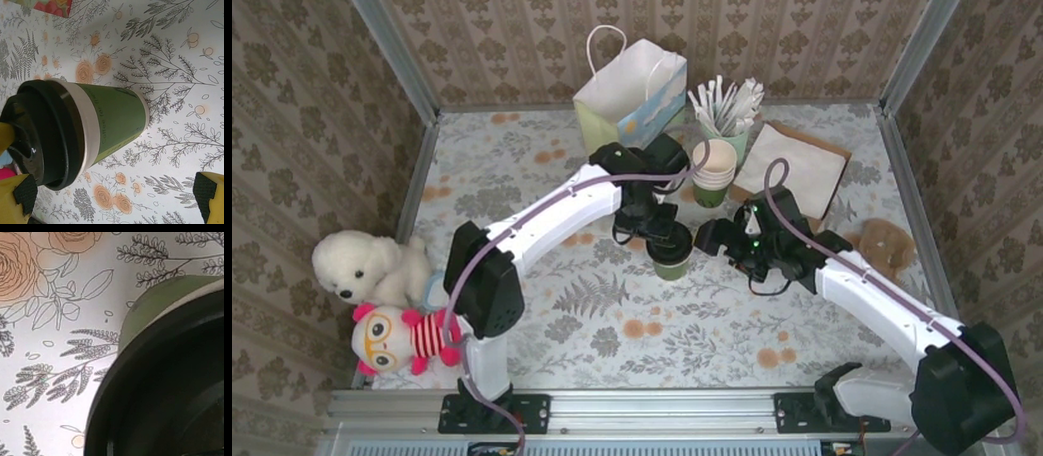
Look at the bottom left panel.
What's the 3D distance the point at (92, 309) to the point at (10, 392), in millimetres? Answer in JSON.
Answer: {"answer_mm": 62}
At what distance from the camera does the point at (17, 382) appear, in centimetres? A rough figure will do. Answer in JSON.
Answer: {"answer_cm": 22}
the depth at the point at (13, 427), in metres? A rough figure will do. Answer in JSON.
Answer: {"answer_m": 0.23}
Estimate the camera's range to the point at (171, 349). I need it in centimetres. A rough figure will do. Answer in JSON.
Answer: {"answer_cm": 9}
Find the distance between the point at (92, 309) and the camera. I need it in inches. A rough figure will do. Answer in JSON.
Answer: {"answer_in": 8}
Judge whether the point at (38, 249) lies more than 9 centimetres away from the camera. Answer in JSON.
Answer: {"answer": true}
